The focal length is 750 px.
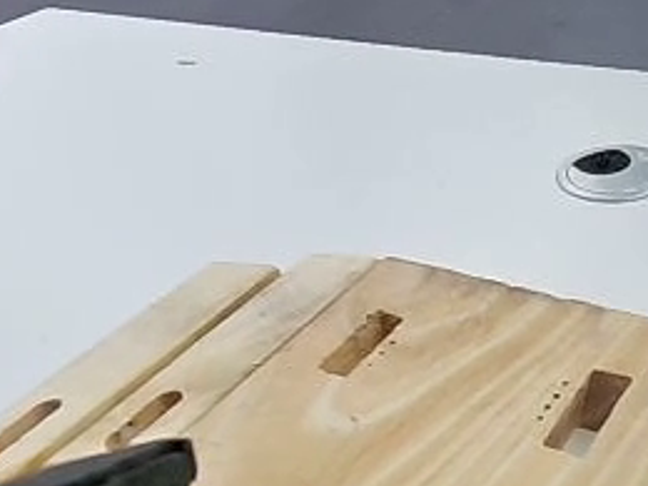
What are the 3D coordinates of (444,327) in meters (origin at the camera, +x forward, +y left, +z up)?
(0.243, -0.038, -0.027)

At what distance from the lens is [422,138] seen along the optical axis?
0.428m

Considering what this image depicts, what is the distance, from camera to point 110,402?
0.264m

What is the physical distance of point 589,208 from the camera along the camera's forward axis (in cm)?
33.0

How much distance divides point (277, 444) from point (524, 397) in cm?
7.2

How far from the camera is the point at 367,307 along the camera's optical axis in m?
0.263

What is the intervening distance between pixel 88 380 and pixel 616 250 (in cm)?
20.5

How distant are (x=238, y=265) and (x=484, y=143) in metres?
0.157

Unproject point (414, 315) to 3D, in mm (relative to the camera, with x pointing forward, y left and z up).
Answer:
(252, -30, -24)

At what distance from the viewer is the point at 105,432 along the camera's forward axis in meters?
0.246

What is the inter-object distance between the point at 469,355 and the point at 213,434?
0.261 feet

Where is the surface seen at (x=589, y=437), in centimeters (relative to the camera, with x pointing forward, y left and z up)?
(19.9, -7.4, -5.4)

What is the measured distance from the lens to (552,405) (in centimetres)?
20.1

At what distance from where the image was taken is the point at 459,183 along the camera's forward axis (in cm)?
37.7

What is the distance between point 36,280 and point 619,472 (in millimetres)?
298

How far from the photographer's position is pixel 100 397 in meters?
0.264

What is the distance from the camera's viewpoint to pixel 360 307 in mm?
264
